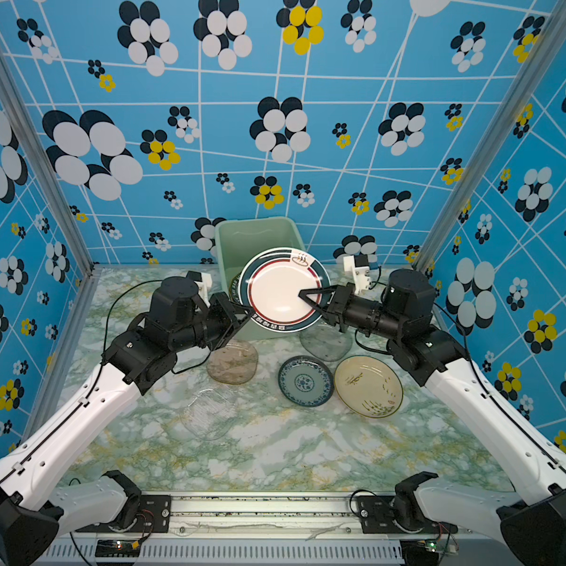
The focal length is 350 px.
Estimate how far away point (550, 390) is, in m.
0.76
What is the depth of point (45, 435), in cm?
42.3
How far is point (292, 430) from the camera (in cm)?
87.0
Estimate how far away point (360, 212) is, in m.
1.10
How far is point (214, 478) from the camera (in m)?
0.81
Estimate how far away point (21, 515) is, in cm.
37.2
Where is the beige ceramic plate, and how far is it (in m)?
(367, 385), 0.941 m
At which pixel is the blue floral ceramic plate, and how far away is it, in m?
(305, 380), 0.953 m
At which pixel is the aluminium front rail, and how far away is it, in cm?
(304, 522), 75.0 cm
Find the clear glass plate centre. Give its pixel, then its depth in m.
(210, 413), 0.900 m
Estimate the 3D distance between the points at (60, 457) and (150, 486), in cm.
44.5
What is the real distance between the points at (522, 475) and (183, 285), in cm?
49.4
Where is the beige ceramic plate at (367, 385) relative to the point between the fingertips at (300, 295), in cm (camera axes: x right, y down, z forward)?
23.0, 24.1, 24.7
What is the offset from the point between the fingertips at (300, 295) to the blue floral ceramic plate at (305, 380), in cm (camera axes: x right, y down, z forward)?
6.6, 23.3, 25.9
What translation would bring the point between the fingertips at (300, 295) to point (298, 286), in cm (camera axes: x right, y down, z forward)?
-0.1, -1.9, 0.8
